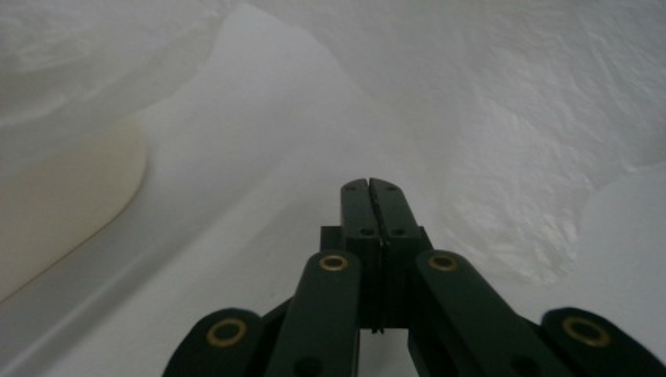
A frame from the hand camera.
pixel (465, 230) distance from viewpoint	4.8 inches.
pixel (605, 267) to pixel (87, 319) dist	6.8 inches.
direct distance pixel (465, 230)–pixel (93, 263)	5.2 inches.
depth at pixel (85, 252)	4.7 inches.
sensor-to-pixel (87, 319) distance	4.3 inches.
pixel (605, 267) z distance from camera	4.6 inches.
